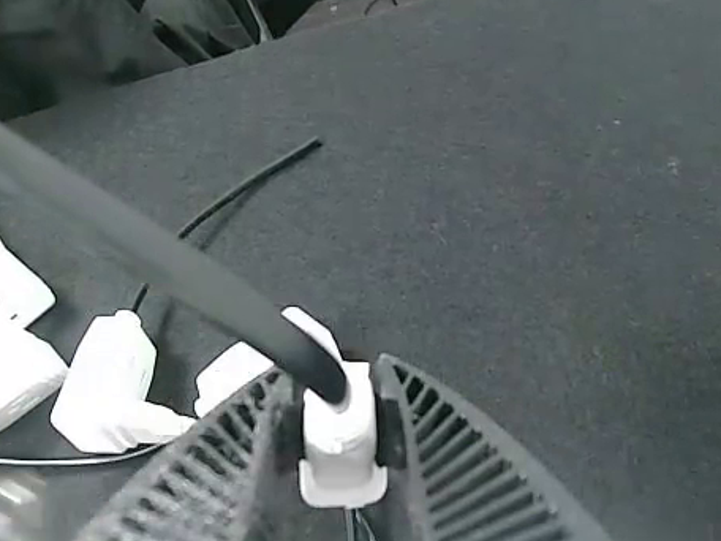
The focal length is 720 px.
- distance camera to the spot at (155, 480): 4 inches
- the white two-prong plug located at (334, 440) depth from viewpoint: 5 inches
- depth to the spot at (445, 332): 11 inches
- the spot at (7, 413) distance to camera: 12 inches
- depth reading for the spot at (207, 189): 14 inches
